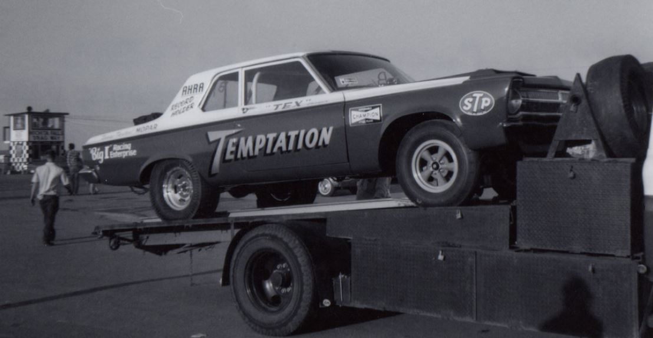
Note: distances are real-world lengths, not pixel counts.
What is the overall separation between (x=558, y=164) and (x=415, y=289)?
1.35m

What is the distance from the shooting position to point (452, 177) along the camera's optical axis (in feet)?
16.4

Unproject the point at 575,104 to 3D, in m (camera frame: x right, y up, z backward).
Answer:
(1.51, 0.39, -4.24)

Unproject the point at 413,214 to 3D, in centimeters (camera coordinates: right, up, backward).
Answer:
(61, -32, -490)

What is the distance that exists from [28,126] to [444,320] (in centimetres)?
4389

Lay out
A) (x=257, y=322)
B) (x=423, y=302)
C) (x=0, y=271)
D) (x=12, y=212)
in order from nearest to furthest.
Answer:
(x=423, y=302)
(x=257, y=322)
(x=0, y=271)
(x=12, y=212)

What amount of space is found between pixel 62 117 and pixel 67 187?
36.2m

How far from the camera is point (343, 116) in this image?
5691 millimetres

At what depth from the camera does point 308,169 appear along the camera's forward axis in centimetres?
594

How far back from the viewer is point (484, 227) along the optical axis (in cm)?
449

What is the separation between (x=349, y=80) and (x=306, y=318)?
211cm

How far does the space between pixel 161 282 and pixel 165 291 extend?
0.60m

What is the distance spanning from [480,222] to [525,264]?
43 cm

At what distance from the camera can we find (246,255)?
5.91 m

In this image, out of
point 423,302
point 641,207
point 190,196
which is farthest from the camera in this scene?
point 190,196

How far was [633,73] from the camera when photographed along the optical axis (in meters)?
4.26

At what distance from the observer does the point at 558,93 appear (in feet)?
16.8

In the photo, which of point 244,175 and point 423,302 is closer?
point 423,302

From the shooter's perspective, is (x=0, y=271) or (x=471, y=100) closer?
(x=471, y=100)

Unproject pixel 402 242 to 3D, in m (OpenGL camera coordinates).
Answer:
(0.54, -0.52, -4.95)

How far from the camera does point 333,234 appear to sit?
5.47 metres

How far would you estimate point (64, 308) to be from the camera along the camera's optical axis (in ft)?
22.6

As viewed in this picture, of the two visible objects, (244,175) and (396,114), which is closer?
(396,114)
